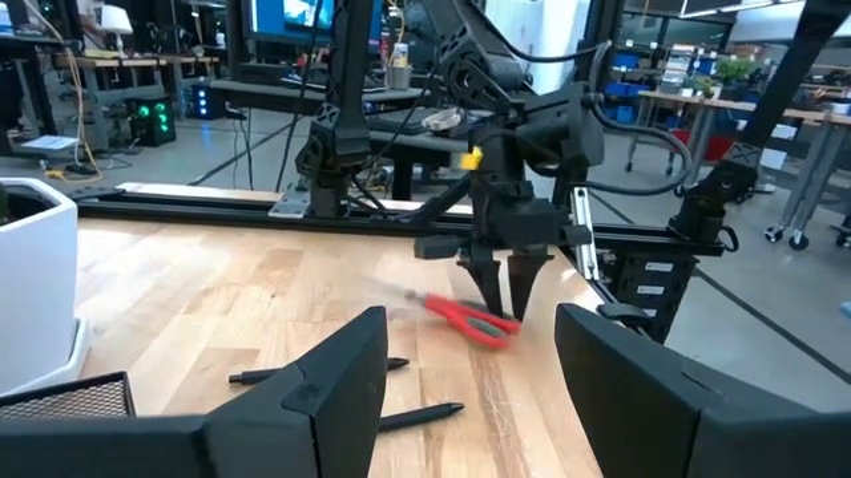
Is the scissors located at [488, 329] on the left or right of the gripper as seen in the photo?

right

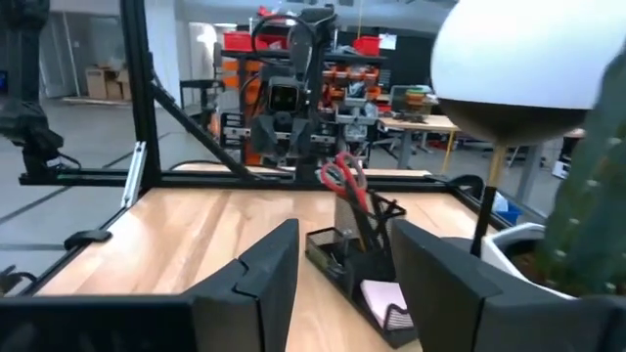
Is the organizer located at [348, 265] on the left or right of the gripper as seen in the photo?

right

